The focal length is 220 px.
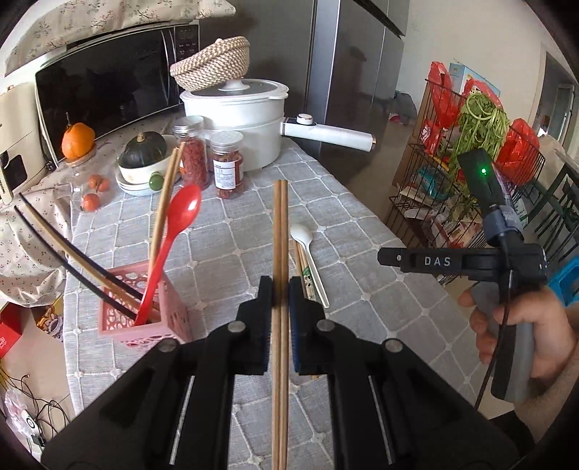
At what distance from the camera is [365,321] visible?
0.261m

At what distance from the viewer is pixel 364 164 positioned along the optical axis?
1.102 meters

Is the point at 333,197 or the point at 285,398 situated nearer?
the point at 285,398

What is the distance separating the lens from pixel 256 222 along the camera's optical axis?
37.9cm

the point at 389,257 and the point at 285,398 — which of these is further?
the point at 389,257

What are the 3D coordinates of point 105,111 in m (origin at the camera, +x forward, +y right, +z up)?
(0.352, -0.417, 0.278)

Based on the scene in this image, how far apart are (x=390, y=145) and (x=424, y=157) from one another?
123.0 cm

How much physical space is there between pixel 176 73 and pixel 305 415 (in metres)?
0.582

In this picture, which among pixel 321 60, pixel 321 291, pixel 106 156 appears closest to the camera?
pixel 321 291

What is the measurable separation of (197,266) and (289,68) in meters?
0.566

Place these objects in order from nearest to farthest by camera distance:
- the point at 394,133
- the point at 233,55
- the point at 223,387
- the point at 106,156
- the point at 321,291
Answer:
1. the point at 223,387
2. the point at 321,291
3. the point at 233,55
4. the point at 106,156
5. the point at 394,133

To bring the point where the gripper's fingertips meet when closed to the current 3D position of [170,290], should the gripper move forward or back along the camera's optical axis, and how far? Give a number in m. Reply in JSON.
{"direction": "forward", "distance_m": 0.072}

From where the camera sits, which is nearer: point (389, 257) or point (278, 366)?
point (278, 366)

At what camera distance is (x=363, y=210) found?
415mm

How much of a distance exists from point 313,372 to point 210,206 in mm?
371

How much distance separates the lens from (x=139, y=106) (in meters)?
0.425

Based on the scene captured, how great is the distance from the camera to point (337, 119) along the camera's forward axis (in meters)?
0.600

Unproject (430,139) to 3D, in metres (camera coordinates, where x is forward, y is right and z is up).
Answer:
(0.421, 0.367, 0.215)

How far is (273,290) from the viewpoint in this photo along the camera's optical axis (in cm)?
11.9

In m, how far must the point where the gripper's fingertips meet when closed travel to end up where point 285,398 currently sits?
0.071

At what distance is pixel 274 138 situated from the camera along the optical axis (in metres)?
0.452

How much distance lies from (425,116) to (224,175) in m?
0.514

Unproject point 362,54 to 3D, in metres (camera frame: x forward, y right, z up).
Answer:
(0.508, 0.263, 0.550)

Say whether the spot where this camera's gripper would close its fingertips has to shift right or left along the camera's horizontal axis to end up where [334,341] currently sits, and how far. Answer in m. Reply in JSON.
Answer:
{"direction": "right", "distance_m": 0.020}

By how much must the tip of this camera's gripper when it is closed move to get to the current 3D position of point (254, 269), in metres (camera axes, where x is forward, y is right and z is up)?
(0.185, -0.036, -0.026)

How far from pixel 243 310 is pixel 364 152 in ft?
3.561

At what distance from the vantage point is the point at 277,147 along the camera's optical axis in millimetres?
486
